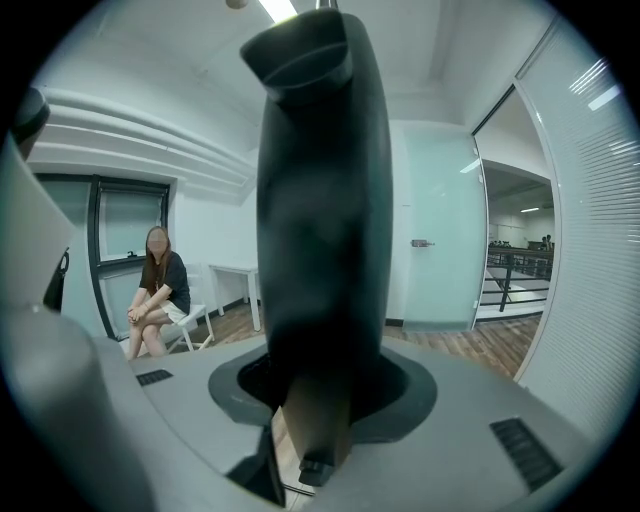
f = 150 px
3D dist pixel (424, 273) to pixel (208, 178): 2.88 m
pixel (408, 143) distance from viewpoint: 1.32 m
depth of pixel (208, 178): 1.59 m
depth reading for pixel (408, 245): 1.48 m
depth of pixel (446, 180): 1.24 m
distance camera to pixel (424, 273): 1.45 m
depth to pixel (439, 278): 1.39 m
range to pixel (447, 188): 1.25 m
